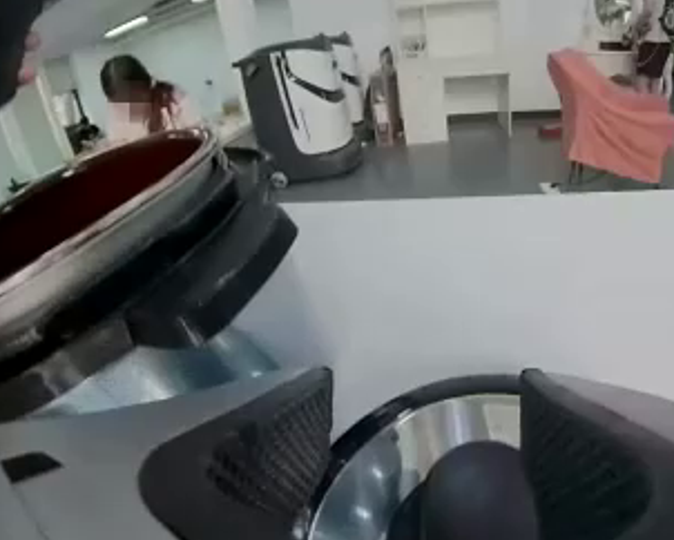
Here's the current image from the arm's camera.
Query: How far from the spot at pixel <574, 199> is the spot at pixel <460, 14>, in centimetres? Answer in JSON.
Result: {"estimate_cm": 309.1}
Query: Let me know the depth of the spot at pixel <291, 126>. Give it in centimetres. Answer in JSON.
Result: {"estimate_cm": 235.0}
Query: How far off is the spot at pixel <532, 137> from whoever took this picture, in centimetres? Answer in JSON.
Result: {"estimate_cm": 248.8}
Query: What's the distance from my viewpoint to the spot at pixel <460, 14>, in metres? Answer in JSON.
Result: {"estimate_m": 2.393}
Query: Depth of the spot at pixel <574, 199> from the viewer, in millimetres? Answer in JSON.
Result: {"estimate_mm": 397}
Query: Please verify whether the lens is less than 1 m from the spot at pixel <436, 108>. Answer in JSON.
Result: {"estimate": false}
